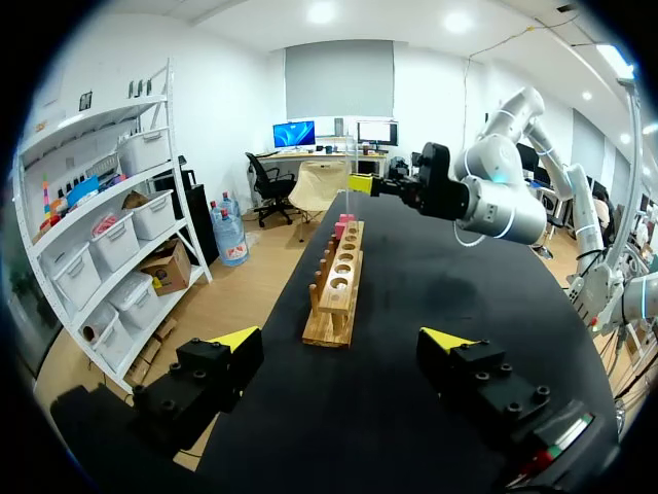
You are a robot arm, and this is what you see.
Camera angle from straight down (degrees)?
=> 60
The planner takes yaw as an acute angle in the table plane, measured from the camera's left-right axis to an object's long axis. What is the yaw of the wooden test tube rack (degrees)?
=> 78
